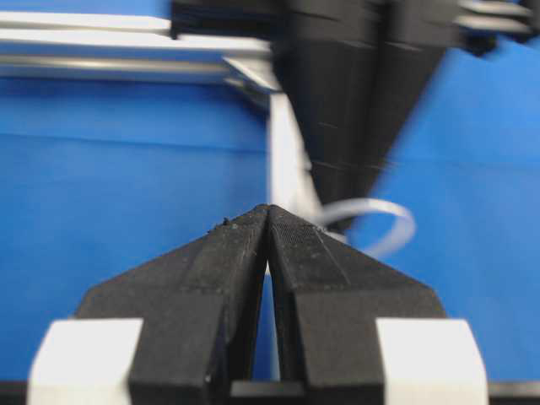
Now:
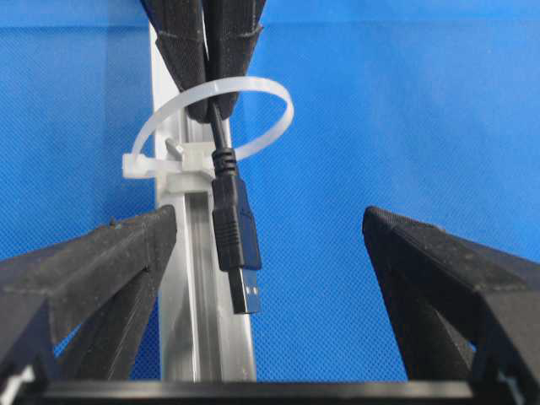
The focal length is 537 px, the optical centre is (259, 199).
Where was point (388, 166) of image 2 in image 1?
[469, 285]
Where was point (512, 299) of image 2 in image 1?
on the gripper
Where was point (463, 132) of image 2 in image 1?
[535, 261]
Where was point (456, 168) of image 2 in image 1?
[530, 292]
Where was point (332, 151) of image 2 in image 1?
[419, 268]
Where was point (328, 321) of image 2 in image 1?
out of view
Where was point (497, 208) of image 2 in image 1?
out of view
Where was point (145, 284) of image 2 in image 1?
on the gripper
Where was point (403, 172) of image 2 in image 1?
[483, 292]
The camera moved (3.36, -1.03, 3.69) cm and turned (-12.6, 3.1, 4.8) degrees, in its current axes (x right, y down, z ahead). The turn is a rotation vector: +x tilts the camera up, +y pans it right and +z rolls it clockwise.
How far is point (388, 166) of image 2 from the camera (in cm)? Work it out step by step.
Same point in image 1: (469, 285)
Lens distortion: small
Without the rotation = (469, 285) rotated by (12.6, -3.1, -4.8) degrees = (436, 150)
Shift in x = 436 - 388 = 48 px
Pixels from centre = 436 - 259 = 177 px
Depth = (focal length · move right - pixels from centre · move ahead) / shift = (537 · 3.36 - 177 · 3.69) / 48 = (1804.32 - 653.13) / 48 = 1151.19 / 48 = 24.0 cm
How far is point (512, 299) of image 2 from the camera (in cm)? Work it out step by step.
Same point in image 1: it moves with the camera, so can't triangulate
Estimated depth ≈ 8.4 cm
